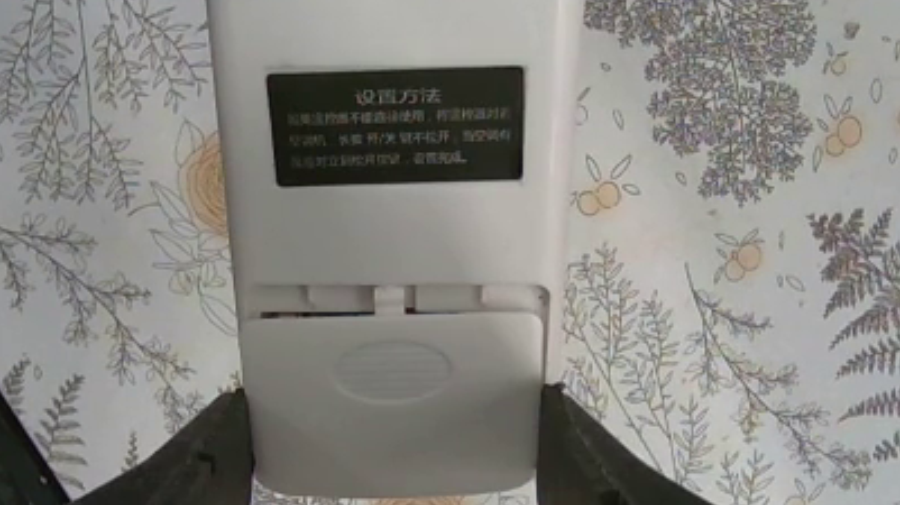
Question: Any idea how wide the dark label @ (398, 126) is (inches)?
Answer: About 0.6 in, judging by the image.

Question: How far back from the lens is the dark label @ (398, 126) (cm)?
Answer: 12.8 cm or so.

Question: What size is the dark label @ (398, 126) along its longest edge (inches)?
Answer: I'd put the dark label @ (398, 126) at 1.4 in.

